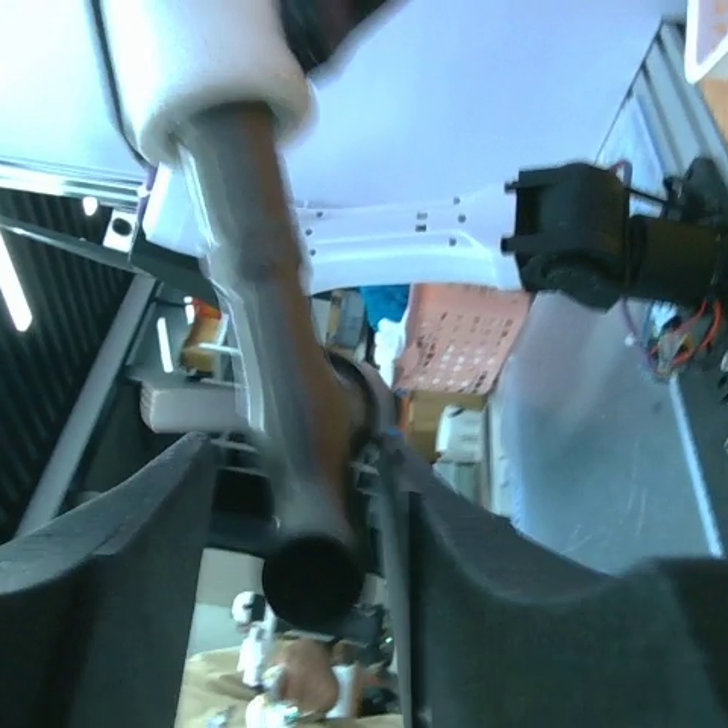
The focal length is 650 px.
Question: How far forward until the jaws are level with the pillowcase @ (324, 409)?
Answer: Not found

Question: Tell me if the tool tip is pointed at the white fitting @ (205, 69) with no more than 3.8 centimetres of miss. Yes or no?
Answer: No

